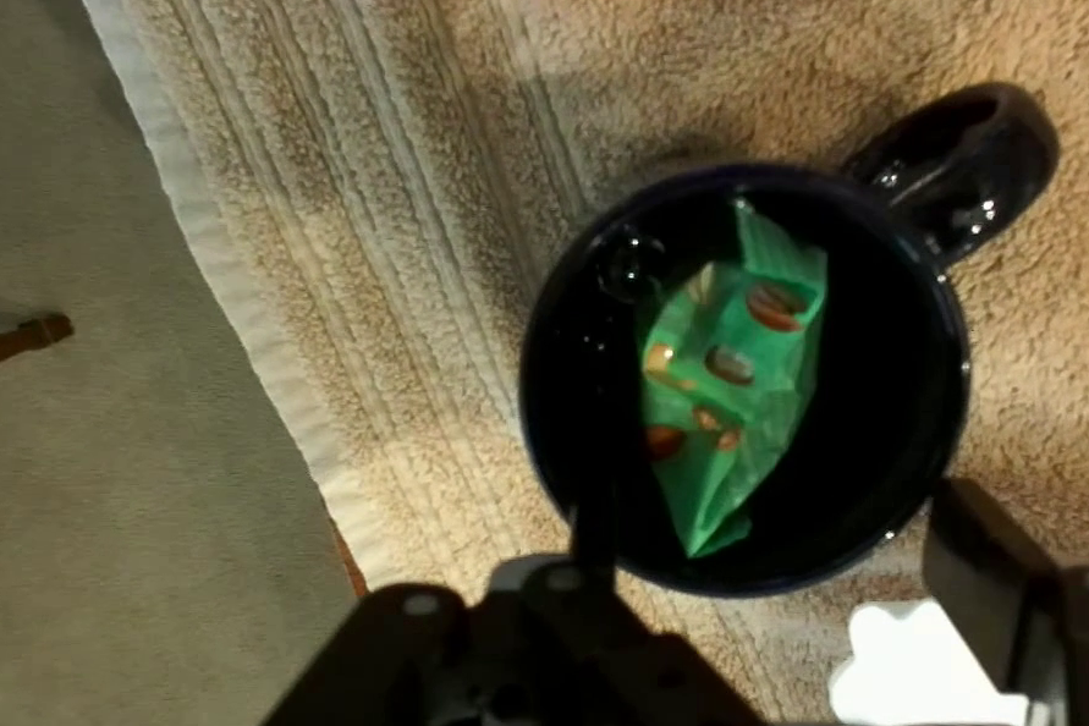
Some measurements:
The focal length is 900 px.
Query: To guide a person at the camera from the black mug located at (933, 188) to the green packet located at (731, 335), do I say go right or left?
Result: Left.
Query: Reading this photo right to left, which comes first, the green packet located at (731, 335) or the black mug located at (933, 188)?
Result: The black mug.
